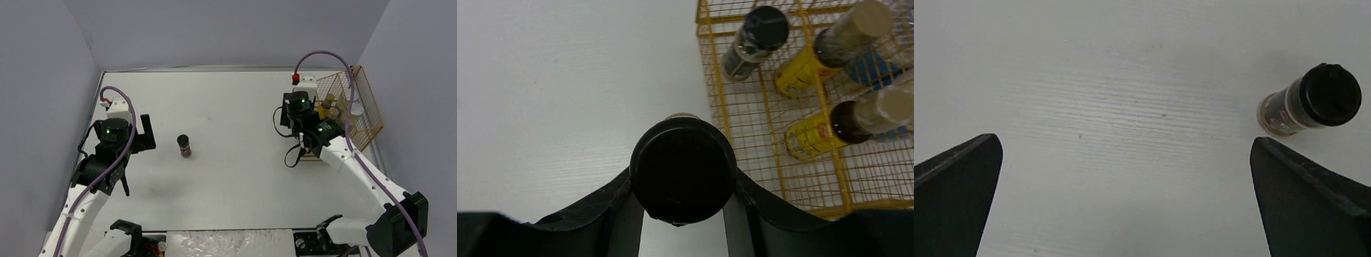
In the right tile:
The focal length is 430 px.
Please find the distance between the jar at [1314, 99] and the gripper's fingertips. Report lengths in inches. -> 6.6in
